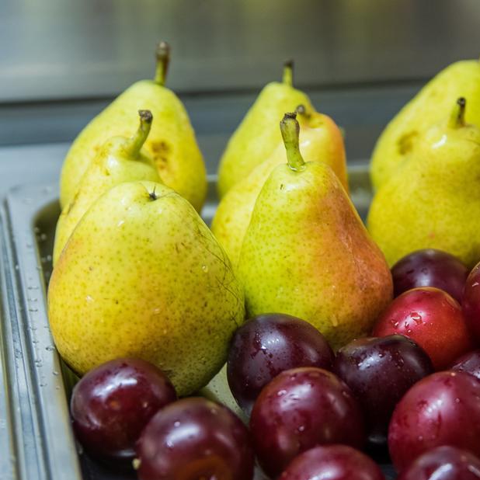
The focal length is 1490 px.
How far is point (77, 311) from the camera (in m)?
0.698
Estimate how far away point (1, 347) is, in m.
0.747
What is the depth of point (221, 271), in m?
0.714
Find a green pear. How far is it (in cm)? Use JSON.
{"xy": [312, 252], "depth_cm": 73.7}
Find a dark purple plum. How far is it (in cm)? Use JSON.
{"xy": [195, 457], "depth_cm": 62.2}
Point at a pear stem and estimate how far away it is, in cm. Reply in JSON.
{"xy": [292, 140], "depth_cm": 73.8}
